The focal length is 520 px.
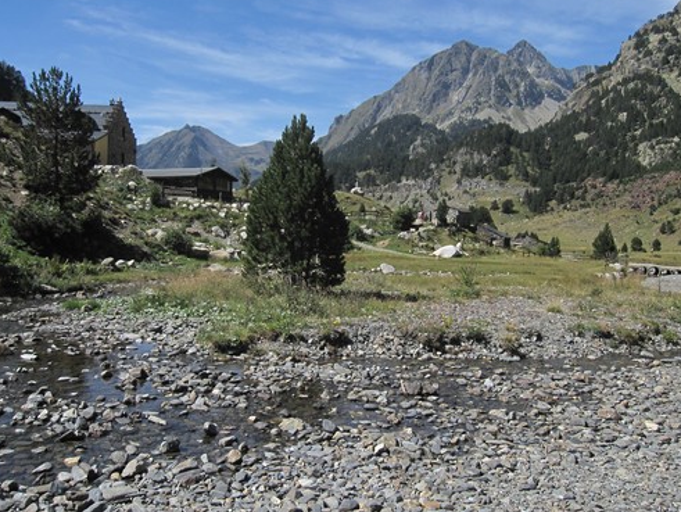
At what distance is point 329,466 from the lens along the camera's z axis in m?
10.5

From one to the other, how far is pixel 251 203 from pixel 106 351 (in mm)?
12985

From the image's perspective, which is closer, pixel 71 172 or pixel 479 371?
pixel 479 371

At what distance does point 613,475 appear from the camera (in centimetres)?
1050

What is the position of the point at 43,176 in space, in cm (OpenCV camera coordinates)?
(-2483, -661, 4280)

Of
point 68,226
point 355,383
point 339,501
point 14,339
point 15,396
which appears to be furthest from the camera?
point 68,226

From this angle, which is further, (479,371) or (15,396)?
(479,371)

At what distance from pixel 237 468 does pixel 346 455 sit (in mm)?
2264

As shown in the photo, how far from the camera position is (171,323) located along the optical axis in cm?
2342

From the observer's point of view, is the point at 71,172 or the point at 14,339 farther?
the point at 71,172

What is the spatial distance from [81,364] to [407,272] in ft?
131

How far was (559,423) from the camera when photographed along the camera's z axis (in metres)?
13.4

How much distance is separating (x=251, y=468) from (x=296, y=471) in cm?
89

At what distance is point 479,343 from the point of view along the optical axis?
74.3 feet

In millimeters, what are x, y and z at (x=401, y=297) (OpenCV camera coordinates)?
(4007, 2741, 34707)

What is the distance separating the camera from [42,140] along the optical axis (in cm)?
4311

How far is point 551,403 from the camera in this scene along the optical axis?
49.5 ft

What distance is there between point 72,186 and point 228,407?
37606 mm

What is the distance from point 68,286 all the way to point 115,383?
20.8m

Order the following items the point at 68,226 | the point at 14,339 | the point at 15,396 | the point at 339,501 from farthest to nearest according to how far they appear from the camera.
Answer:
the point at 68,226
the point at 14,339
the point at 15,396
the point at 339,501

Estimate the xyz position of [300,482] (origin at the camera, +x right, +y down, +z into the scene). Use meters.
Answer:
(-0.76, 4.23, 9.83)

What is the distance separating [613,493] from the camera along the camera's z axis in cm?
976

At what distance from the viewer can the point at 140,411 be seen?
42.6 feet
